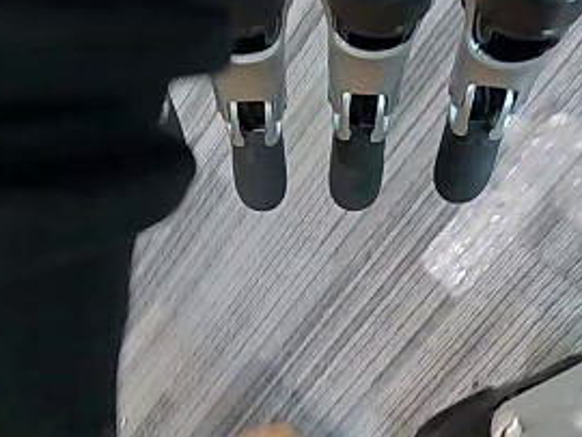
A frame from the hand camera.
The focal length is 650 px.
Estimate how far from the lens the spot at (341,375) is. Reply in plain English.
In camera coordinates, the spot at (341,375) has a depth of 670 millimetres.
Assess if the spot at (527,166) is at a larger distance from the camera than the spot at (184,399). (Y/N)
N.
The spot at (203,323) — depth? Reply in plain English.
From the viewpoint of this photo, the spot at (203,323) is 726 millimetres away.
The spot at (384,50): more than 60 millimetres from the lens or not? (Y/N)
Y.
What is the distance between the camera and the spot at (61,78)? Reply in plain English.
The camera's distance to the spot at (61,78) comes out to 51 millimetres.
